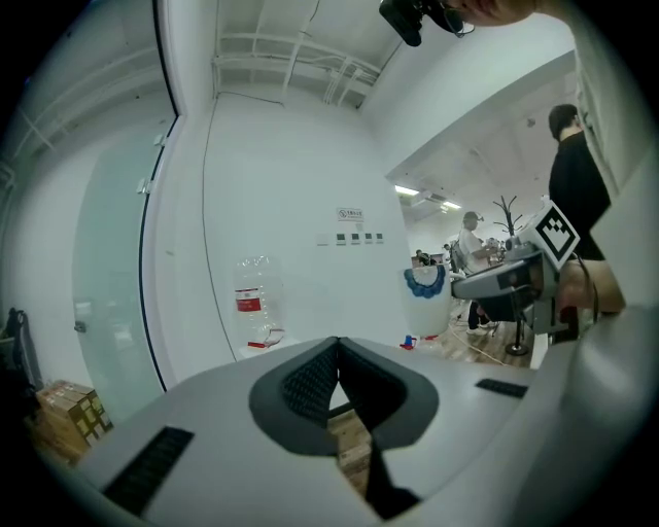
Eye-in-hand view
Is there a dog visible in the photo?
No, there is no dog visible in the photo.
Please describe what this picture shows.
The picture shows a wide-angle indoor view past dark gripper jaws toward a white wall with a large clear plastic bottle, a glass door on the left, and people in a bright room on the right.
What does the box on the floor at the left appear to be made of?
The box appears to be made of cardboard.
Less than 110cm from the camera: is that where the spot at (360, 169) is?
nope
